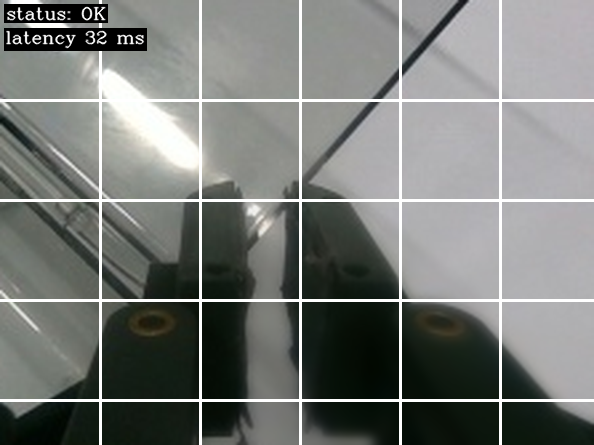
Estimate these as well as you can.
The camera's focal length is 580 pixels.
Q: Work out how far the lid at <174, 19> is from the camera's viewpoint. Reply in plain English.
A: The lid at <174, 19> sits 19.9 cm from the camera.
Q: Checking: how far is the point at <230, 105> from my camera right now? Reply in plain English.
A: The point at <230, 105> is at a depth of 18.9 cm.
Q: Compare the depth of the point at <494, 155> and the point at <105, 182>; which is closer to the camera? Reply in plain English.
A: Looking at the point at <494, 155> and the point at <105, 182>, what sits nearer the lens is the point at <105, 182>.
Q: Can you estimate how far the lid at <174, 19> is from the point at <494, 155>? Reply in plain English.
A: Straight-line distance, the point at <494, 155> to the lid at <174, 19>: 12.1 cm.
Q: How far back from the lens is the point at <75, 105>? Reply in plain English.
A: Looking through the camera, the point at <75, 105> is about 17.3 cm away.
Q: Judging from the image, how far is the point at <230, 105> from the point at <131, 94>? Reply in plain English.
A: The distance of the point at <230, 105> from the point at <131, 94> is about 3.2 cm.
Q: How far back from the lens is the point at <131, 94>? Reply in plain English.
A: In this image, the depth of the point at <131, 94> is roughly 18.0 cm.
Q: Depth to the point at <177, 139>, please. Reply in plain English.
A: The distance between the camera and the point at <177, 139> comes out to 17.8 cm.
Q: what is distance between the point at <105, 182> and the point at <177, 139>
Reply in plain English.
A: The point at <177, 139> lies at a distance from the point at <105, 182> of about 2.7 cm.
